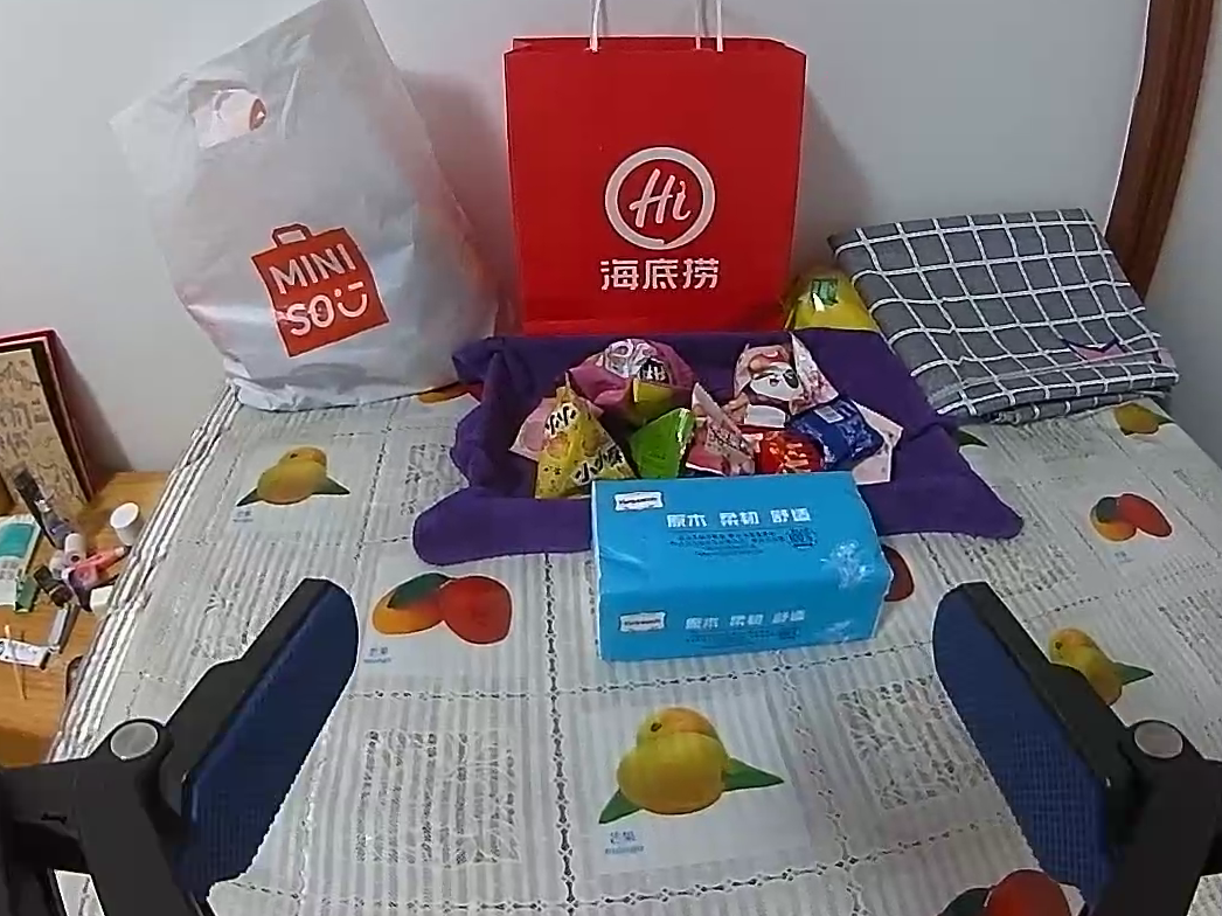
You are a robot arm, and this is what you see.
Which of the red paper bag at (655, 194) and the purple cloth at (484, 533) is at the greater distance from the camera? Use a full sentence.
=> Of the two, the red paper bag at (655, 194) and the purple cloth at (484, 533), the farther is the red paper bag.
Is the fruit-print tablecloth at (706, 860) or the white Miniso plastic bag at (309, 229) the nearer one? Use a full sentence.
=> For the fruit-print tablecloth versus the white Miniso plastic bag at (309, 229), closer to the camera is the fruit-print tablecloth.
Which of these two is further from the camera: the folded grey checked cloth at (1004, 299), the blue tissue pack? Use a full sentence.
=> Depth comparison of the folded grey checked cloth at (1004, 299) and the blue tissue pack: the farther is the folded grey checked cloth.
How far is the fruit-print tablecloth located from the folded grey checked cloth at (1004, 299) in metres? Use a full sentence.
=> The real-world distance between the fruit-print tablecloth and the folded grey checked cloth at (1004, 299) is approximately 0.58 m.
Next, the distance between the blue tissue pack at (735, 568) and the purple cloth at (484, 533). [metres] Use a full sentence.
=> The blue tissue pack and the purple cloth at (484, 533) sit about 0.16 m from each other.
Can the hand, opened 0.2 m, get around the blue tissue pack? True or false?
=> true
